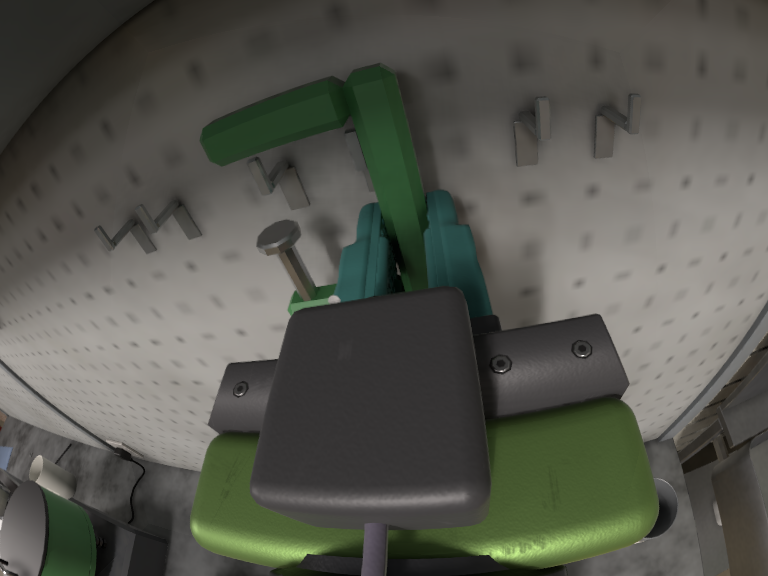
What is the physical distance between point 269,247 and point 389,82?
3.32 inches

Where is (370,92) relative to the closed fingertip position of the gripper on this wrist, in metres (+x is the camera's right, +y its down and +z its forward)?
(-0.016, -0.033, -0.055)

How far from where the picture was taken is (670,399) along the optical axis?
1.213 feet

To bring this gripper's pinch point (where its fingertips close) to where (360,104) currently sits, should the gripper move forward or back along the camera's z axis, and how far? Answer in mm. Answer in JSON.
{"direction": "back", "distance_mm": 52}

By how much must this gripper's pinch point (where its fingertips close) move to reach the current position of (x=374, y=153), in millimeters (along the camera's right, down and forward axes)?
(-15, -17, -39)

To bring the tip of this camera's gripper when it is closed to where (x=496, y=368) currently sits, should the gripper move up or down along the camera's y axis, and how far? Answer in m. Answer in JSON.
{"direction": "down", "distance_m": 0.046}

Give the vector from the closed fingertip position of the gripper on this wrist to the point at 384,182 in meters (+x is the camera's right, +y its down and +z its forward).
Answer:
(-0.012, -0.009, -0.031)

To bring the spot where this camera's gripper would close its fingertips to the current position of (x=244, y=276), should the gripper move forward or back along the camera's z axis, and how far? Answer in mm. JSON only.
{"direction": "forward", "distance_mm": 73}

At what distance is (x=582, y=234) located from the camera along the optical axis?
193mm

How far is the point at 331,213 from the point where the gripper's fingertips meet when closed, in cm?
5.7

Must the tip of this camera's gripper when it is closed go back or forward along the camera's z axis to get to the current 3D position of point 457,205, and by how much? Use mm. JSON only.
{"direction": "forward", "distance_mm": 30}

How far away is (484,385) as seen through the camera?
6.4cm

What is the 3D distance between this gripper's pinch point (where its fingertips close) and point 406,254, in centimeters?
1.8

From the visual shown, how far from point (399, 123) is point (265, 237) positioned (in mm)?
79

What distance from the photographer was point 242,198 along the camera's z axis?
0.185m

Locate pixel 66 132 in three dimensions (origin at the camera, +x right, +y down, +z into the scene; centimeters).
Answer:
(-20.7, -10.1, 14.3)

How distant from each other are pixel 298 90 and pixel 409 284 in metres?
0.096

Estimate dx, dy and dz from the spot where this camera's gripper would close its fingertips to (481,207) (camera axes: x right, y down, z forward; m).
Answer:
(0.042, -0.015, 0.030)

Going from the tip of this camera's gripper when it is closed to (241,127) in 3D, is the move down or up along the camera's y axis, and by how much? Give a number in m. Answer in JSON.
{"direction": "up", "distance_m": 0.028}

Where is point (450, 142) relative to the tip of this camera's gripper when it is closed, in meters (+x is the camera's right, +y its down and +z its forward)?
(0.021, -0.042, 0.005)
